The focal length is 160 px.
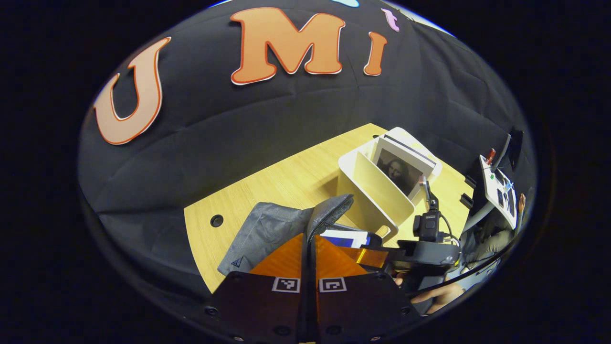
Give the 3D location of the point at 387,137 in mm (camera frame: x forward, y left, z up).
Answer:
(354, -220, 118)

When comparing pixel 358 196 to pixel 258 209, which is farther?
pixel 258 209

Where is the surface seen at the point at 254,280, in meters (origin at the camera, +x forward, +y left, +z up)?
(0.062, 0.028, -0.065)

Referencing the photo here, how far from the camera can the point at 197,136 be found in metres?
0.34

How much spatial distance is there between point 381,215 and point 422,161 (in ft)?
0.57

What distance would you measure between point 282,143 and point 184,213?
53.9 cm

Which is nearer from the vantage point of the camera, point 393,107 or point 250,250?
point 250,250

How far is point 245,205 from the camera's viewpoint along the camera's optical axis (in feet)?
1.68

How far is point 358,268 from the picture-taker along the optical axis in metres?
0.08

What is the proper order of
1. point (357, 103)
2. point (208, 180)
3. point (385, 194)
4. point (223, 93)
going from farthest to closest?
1. point (357, 103)
2. point (208, 180)
3. point (385, 194)
4. point (223, 93)

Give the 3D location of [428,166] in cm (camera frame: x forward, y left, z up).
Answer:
(26.6, -28.3, 2.6)

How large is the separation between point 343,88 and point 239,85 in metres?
0.41

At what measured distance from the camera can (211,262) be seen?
34.1 cm

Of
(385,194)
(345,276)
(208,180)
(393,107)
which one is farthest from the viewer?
(393,107)

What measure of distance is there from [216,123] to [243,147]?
0.477 feet

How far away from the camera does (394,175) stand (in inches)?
14.59

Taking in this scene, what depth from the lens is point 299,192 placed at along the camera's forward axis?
1.784 feet

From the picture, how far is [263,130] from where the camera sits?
476 mm

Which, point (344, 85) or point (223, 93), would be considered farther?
point (344, 85)

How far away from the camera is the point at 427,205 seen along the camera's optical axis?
0.21m

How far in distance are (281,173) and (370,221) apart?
40.0 centimetres

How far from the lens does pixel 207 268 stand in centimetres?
32.2

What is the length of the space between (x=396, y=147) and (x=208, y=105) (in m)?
0.49
